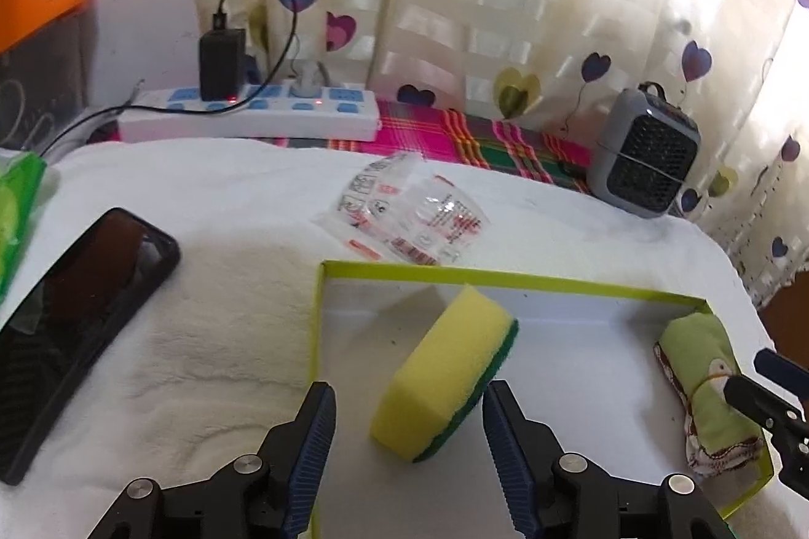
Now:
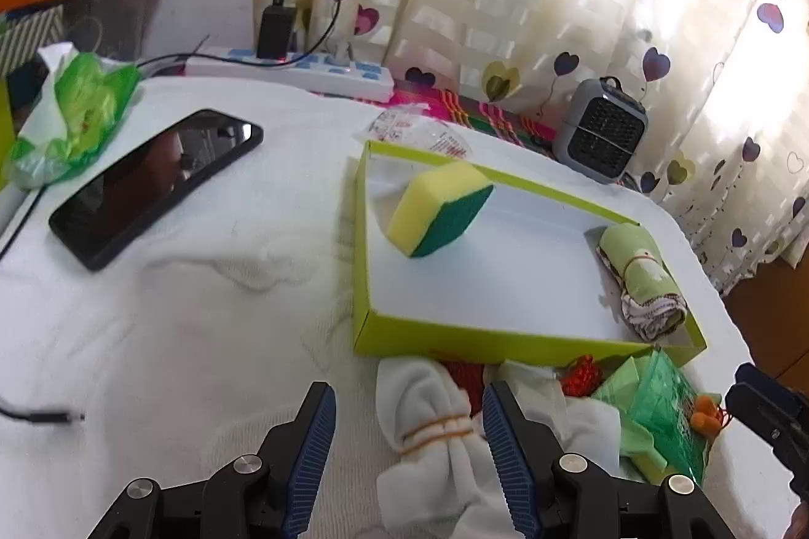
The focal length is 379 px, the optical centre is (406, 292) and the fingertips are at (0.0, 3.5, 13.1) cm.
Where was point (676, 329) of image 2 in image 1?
[745, 465]
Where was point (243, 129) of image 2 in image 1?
[149, 248]
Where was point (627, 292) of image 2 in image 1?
[695, 425]
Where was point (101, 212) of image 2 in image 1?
[10, 390]
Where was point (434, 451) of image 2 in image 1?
out of view
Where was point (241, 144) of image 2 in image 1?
[155, 267]
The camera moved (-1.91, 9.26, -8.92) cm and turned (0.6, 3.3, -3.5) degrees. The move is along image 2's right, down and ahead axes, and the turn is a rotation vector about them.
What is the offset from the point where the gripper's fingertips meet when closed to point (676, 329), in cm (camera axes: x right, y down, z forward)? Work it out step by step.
In image 1: (745, 465)
Lens distortion: too large to triangulate
Depth by eye ≈ 24.3 cm
Right of the camera ≈ 21.3 cm
Down from the camera ≈ 2.9 cm
From the fingertips = (right, down, depth) - fingertips = (21.3, 2.9, 24.3) - (0.0, 3.5, 13.1) = (21.3, -0.6, 11.2) cm
Would the fingertips close on that exact spot? no
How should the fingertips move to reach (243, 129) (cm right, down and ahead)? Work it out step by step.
In image 1: (149, 248)
Lens distortion: too large to triangulate
Depth by eye ≈ 25.1 cm
Right of the camera ≈ -12.4 cm
Down from the camera ≈ -12.5 cm
From the fingertips = (right, down, depth) - fingertips = (-12.4, -12.5, 25.1) - (0.0, 3.5, 13.1) = (-12.4, -16.0, 12.0) cm
Would the fingertips close on that exact spot? no
